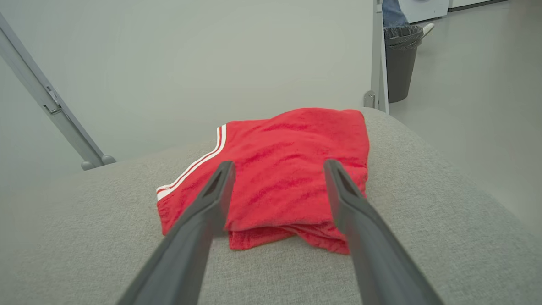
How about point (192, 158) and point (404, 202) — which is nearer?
point (404, 202)

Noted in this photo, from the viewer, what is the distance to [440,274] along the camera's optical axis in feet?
0.55

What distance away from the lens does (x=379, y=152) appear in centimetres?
28.4

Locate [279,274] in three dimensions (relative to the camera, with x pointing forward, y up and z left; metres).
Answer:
(0.187, -0.100, -0.007)

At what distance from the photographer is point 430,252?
18.0cm

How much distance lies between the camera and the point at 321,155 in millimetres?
224

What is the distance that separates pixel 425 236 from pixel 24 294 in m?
0.39

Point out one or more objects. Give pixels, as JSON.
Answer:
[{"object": "pale partition wall", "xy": [184, 53]}]

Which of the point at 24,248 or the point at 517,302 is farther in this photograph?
the point at 24,248

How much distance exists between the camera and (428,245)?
0.606 feet

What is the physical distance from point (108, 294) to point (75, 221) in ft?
0.46

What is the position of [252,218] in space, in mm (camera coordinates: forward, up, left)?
(204, -58, 17)

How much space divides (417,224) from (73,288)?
327 millimetres

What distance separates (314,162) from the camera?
0.720 ft

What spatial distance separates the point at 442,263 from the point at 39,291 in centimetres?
36.9

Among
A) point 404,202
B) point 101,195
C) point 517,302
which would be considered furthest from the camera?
point 101,195

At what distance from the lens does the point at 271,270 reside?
0.19 meters

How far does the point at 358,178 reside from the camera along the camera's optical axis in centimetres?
20.1
